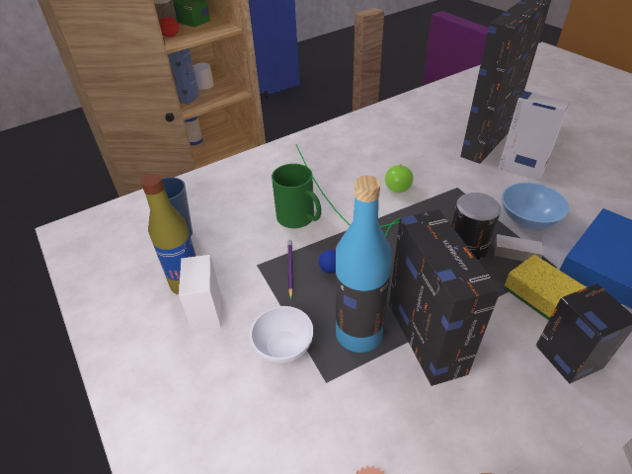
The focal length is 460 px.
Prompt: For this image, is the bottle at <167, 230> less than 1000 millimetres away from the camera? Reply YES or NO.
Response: YES.

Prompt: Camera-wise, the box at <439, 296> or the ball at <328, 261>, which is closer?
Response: The box.

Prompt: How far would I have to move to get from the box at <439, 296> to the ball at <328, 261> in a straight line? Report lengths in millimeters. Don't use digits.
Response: Two hundred seventy-three millimetres.

